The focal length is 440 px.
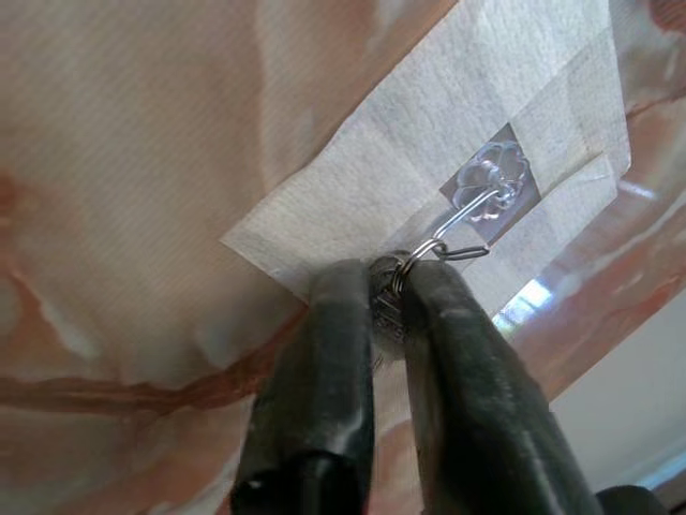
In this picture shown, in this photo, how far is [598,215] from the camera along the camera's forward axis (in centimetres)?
14.6

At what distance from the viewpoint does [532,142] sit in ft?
0.36

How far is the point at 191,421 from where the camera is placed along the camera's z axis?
0.11 metres

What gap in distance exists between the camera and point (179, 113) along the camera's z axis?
7.3 centimetres

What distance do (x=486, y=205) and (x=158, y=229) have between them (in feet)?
0.26

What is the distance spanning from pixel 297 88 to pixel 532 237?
8.9 centimetres

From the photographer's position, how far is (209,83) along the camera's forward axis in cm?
7.2

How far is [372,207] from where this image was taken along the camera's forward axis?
99 millimetres

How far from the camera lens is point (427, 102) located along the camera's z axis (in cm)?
9.1

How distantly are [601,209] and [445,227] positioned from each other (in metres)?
0.07

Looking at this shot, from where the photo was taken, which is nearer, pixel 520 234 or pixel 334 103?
pixel 334 103

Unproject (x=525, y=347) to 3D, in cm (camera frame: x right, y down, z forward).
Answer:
(7.9, 4.1, 18.4)

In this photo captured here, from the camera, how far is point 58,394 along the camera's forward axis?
9.1 cm

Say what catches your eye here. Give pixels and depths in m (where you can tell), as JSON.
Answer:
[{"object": "keys", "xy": [387, 297], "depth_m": 0.109}, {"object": "clear hook", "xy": [483, 193]}]

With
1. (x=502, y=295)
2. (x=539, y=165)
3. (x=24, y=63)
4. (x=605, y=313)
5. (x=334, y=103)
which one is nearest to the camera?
(x=24, y=63)

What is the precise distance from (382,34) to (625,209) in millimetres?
123

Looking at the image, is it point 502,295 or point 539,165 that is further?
point 502,295

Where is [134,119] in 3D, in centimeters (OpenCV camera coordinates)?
(-3.4, -2.1, 7.0)
